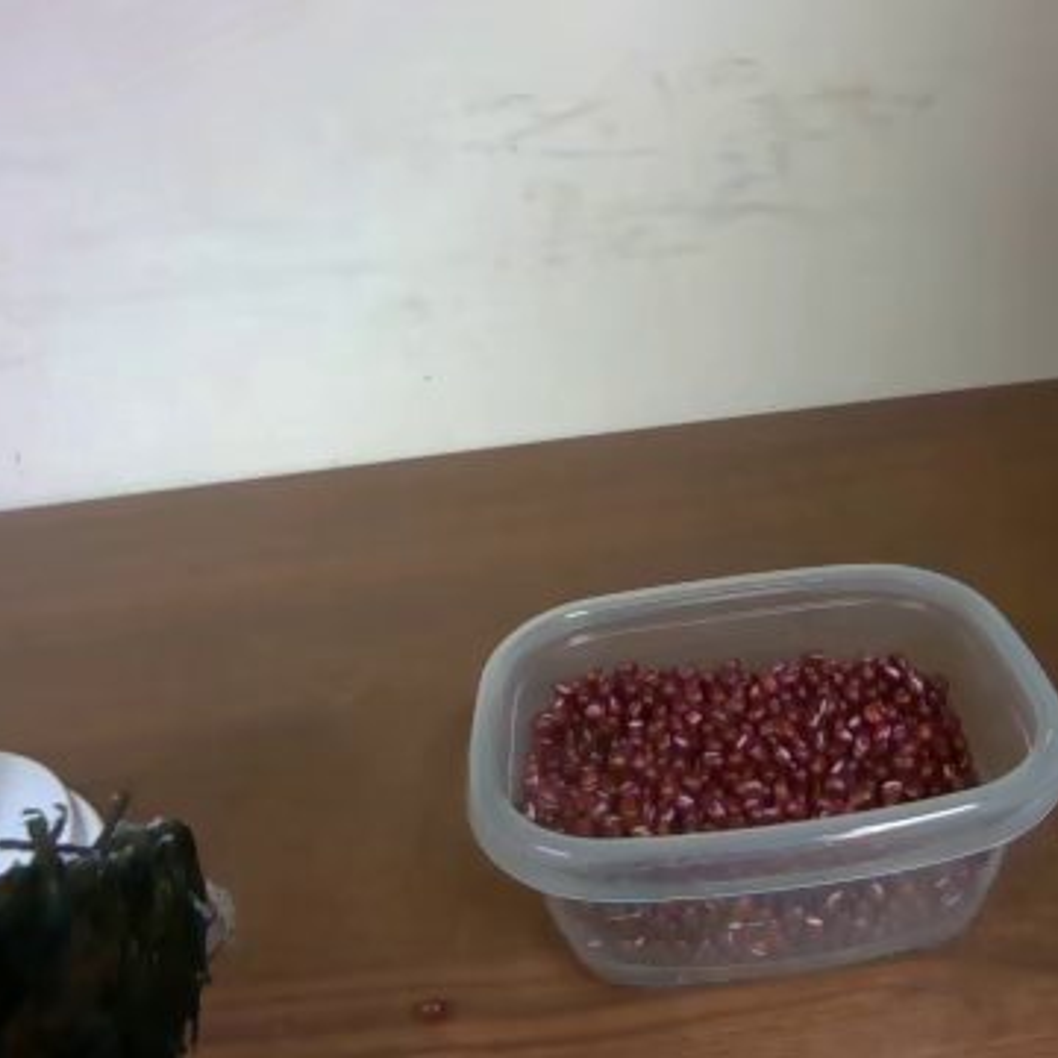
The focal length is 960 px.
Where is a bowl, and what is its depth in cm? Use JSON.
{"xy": [692, 909], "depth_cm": 24.1}
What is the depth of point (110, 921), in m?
0.079
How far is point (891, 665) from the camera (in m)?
0.319
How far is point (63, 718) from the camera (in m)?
0.409
